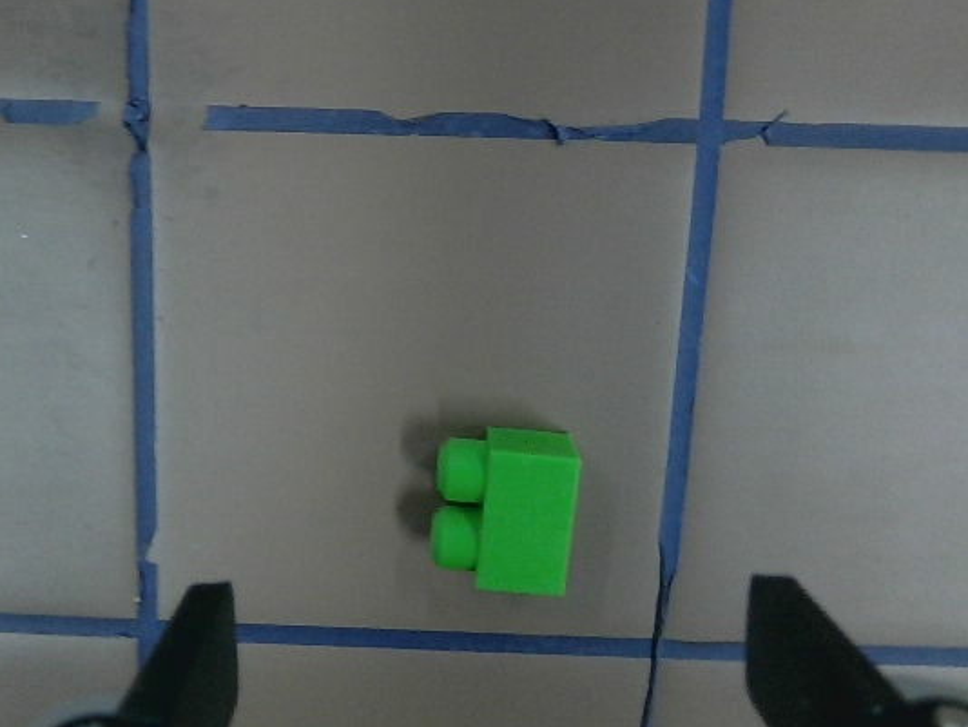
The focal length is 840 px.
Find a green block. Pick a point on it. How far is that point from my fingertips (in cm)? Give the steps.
Where the fingertips would meet: at (486, 599), depth ~ 16.0 cm
Green block: at (512, 481), depth ~ 34.7 cm
Forward = object depth - fingertip depth = 34.7 - 16.0 = 18.7 cm
Right of the fingertips ~ 2.4 cm
Down from the fingertips ~ 1.9 cm
Straight-line distance = sqrt(forward**2 + right**2 + down**2) = sqrt(18.7**2 + 2.4**2 + 1.9**2) = 18.9 cm
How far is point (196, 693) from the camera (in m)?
0.12
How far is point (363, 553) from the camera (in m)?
0.39
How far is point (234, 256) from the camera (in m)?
0.37
